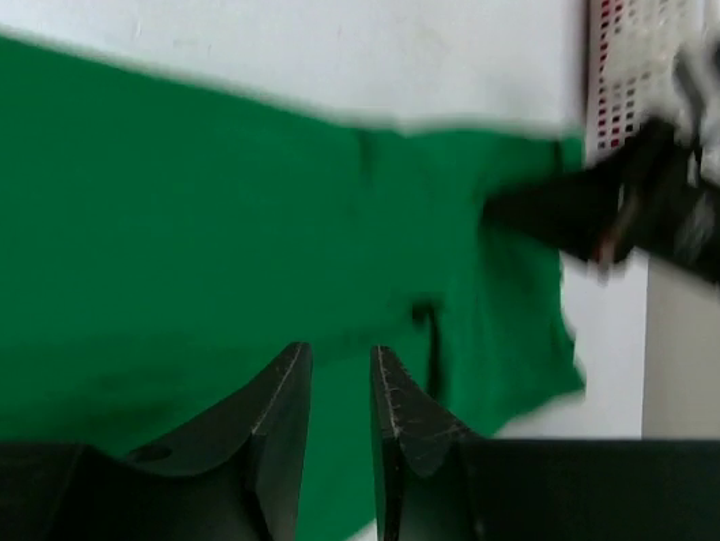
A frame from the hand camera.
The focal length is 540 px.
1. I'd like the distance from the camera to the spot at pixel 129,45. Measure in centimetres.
19.5 centimetres
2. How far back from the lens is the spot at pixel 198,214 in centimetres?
21.4 centimetres
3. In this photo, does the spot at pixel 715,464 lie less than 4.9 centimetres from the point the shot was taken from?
yes
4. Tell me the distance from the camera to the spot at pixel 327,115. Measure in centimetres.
26.9 centimetres
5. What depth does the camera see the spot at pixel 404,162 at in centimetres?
31.3 centimetres
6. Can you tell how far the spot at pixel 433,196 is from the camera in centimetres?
33.5 centimetres
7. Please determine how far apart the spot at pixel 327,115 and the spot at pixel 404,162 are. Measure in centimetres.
6.3 centimetres
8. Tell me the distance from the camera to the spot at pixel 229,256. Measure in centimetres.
22.5 centimetres
